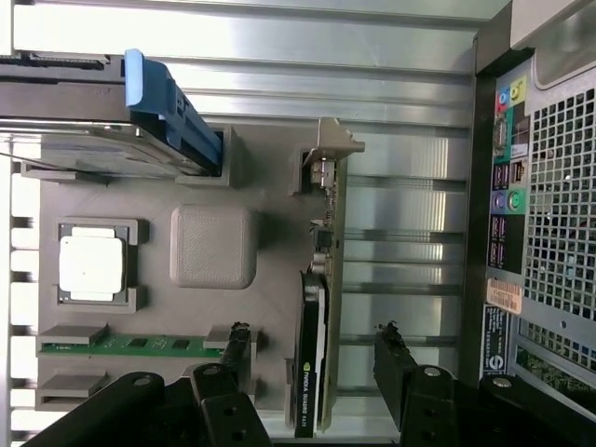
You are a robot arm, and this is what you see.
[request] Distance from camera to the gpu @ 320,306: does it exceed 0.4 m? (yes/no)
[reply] no
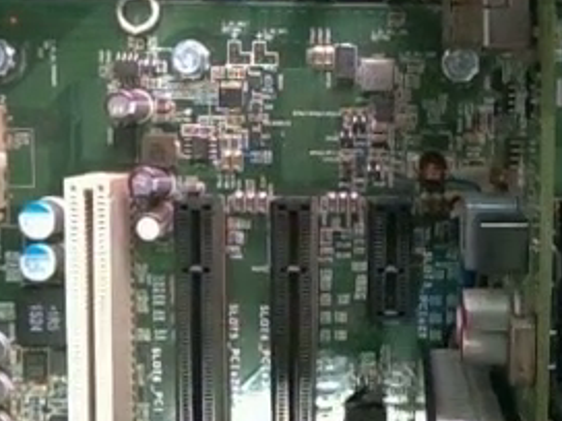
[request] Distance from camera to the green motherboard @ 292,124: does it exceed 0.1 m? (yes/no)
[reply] yes
